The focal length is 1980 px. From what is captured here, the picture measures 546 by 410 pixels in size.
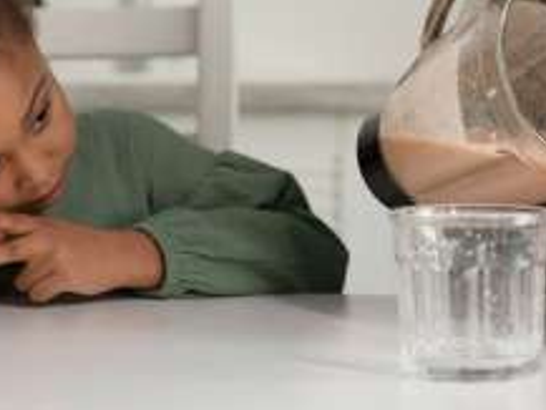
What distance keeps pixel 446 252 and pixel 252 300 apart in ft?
1.27

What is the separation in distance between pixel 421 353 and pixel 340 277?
0.49 meters

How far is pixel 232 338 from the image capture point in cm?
118

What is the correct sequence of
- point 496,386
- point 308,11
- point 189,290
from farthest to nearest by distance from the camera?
point 308,11
point 189,290
point 496,386

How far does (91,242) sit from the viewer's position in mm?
1387

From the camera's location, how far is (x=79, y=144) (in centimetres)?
164

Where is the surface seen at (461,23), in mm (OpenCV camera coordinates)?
(108, -104, 1130)

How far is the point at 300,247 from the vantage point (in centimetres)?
149

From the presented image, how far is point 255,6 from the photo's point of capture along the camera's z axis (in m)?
3.47

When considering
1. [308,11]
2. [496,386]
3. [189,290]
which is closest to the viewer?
[496,386]

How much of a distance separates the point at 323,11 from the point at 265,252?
6.77ft

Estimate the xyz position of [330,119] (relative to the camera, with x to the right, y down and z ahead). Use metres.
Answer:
(0.09, -0.13, 2.97)

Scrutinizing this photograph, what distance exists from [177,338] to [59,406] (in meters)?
0.25

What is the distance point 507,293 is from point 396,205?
20 cm

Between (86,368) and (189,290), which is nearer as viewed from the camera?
(86,368)

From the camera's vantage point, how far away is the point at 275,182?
5.20 feet

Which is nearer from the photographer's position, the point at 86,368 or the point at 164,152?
the point at 86,368

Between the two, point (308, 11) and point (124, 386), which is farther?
point (308, 11)

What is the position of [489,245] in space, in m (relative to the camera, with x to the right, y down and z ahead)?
(0.11, 0.02, 1.03)

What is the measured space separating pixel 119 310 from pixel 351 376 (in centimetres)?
34

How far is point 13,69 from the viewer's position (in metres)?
1.51

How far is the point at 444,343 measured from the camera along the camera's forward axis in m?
1.03

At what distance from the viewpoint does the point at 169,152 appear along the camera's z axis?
5.33ft
